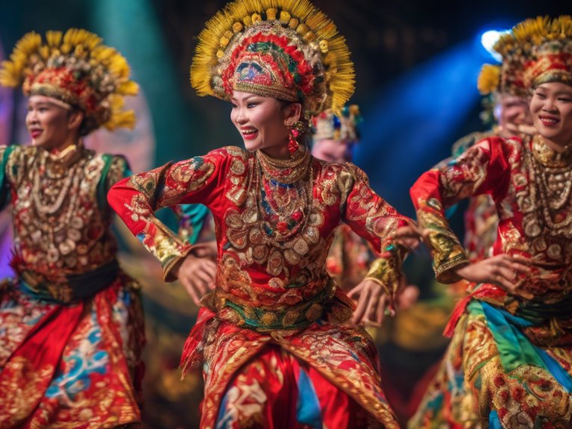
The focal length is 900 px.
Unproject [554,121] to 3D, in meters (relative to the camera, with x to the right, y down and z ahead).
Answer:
(1.15, -0.39, 3.85)

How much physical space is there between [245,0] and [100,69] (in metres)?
1.28

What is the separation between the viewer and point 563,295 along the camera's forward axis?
3841 mm

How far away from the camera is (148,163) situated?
22.1ft

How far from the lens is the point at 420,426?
523 centimetres

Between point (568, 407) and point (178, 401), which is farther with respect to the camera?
point (178, 401)

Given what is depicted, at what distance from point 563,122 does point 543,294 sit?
2.41ft

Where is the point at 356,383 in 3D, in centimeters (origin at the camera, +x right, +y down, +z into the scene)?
(24, 58, 312)

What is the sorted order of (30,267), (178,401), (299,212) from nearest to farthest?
(299,212)
(30,267)
(178,401)

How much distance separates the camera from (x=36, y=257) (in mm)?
4321

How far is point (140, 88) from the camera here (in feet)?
21.8

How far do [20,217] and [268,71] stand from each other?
5.32 feet

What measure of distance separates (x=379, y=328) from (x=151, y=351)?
173 centimetres

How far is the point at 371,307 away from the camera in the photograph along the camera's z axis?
306 cm

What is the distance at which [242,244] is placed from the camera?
3.45 meters

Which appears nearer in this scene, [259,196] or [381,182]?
[259,196]

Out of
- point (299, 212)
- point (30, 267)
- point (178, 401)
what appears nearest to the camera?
point (299, 212)

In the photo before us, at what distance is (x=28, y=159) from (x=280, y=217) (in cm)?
159

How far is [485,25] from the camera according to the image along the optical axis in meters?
6.20

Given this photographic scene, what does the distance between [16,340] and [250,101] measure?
1.65 m

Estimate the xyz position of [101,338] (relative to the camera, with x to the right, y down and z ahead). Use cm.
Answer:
(-84, 56, 413)

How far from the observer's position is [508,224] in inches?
153
